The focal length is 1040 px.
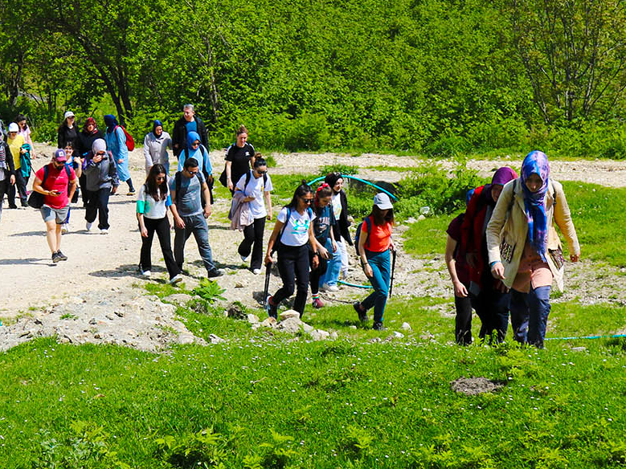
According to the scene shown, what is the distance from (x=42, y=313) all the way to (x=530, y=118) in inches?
1120

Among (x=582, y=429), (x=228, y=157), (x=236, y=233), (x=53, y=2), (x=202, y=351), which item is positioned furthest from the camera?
(x=53, y=2)

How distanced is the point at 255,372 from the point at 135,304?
13.9ft

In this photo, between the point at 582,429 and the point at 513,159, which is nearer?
the point at 582,429

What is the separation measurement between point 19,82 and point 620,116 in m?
24.0

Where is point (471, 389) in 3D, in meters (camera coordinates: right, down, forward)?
(1.61, 1.58, 10.49)

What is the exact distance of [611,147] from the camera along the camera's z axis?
3149 cm

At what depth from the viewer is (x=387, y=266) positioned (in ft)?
48.0

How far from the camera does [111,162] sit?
20.9 m

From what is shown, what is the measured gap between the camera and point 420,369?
1103cm

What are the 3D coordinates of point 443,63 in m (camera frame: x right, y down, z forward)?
(6.51, -8.53, 51.70)

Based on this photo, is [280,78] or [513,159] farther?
[280,78]

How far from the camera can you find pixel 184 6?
4003 cm

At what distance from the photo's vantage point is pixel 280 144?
3508cm

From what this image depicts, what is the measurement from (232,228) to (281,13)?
39493 millimetres

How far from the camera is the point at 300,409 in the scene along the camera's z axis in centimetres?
1039

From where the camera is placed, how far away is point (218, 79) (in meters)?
40.6

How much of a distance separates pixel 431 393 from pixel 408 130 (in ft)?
87.8

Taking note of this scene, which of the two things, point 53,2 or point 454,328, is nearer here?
point 454,328

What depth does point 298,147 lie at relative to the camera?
114 feet

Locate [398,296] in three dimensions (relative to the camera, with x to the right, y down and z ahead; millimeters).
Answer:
(1546, 1127, 18762)

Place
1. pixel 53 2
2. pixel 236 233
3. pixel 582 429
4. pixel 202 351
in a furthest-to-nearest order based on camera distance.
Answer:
pixel 53 2 → pixel 236 233 → pixel 202 351 → pixel 582 429

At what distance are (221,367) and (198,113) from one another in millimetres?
29765
